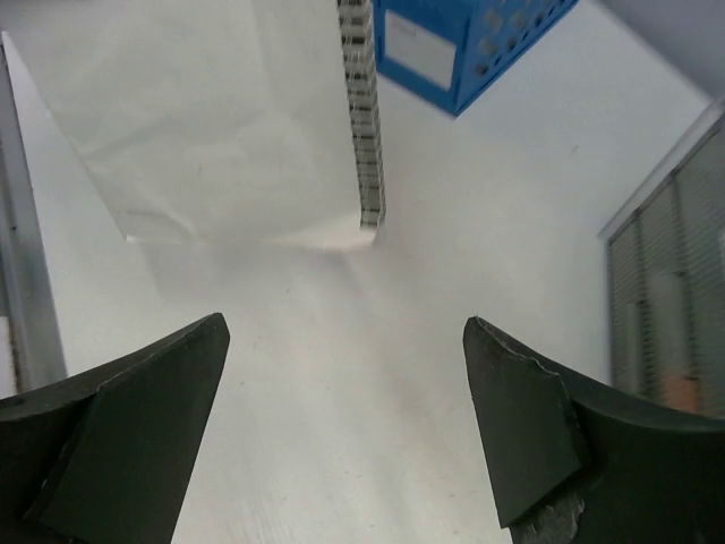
Which sits further from the lens, the spot at (61, 158) or the spot at (417, 464)?
1: the spot at (61, 158)
2: the spot at (417, 464)
1
Which sits further from the lens, the spot at (202, 503) or the spot at (489, 31)?
1: the spot at (489, 31)
2: the spot at (202, 503)
1
Which sits further from the lens, the spot at (276, 512) or the spot at (608, 309)?
1: the spot at (276, 512)
2: the spot at (608, 309)
2
Judging from the image, how far is the spot at (61, 158) from the spot at (417, 464)?
1: 33.6 cm
2: 48.5 cm
2
Depth reading at the spot at (642, 314)?
1: 32.4 cm
2: 62.0 cm
3: 8.8 cm
4: 16.9 cm
1
How far from the spot at (276, 512) is the spot at (642, 314)?
1: 43.6 cm
2: 21.7 cm
3: 30.8 cm
4: 15.3 cm
3
